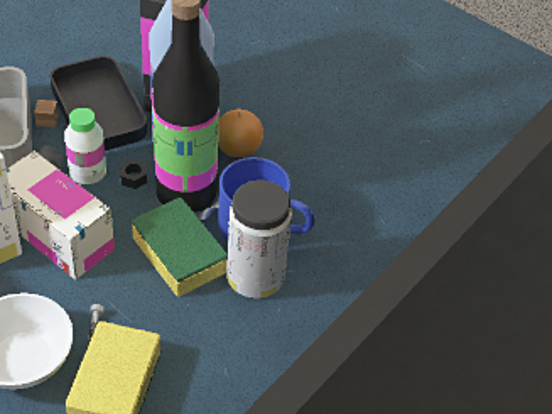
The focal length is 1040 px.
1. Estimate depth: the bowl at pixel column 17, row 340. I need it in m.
1.14 metres
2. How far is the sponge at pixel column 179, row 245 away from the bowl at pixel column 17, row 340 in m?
0.21 metres
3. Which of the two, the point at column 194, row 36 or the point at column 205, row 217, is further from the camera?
the point at column 205, row 217
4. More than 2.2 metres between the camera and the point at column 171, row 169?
nope
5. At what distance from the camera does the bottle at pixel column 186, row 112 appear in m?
1.15 metres
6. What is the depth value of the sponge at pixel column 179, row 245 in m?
1.21 metres
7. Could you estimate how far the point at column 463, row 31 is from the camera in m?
1.55 metres
